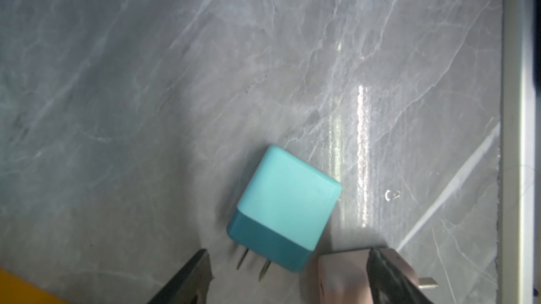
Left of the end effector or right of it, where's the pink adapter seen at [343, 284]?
right
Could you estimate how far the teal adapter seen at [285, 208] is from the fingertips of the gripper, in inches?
approx. 0.9 in
